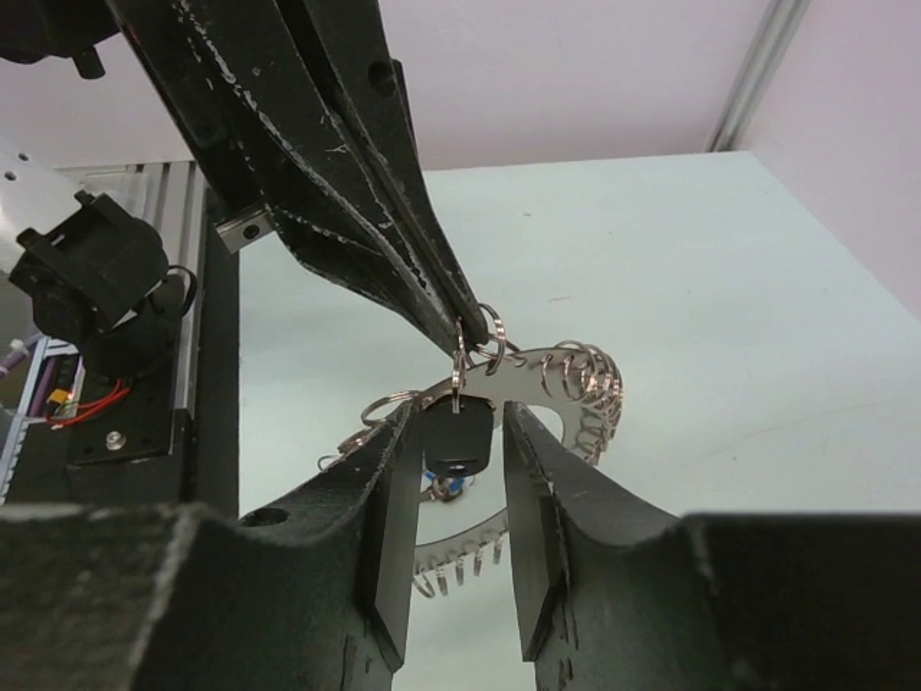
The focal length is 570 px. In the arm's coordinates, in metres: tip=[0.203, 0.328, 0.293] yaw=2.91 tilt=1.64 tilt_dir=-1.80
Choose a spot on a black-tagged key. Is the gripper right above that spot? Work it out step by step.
Black-tagged key: pixel (461, 439)
Spot straight below the gripper: (428, 674)
Gap right in the image ≈ 0.002 m
Gap up in the image ≈ 0.013 m
Image right, in the arm's axes = (cos(yaw), sin(yaw)) = (cos(2.91), sin(2.91)) = (-0.973, 0.230)
Image up, in the arm's axes = (-sin(yaw), cos(yaw)) = (-0.230, -0.973)
Move = gap right · image right + gap up · image up = 0.002 · (-0.973, 0.230) + 0.013 · (-0.230, -0.973) = (-0.005, -0.012) m
Goal = tip + move = (0.203, 0.328) + (-0.005, -0.012) = (0.198, 0.316) m
Length of the move = √((-0.005)² + (-0.012)²) = 0.013 m
Lined up (within 0.02 m)? 0.013 < 0.02, so yes
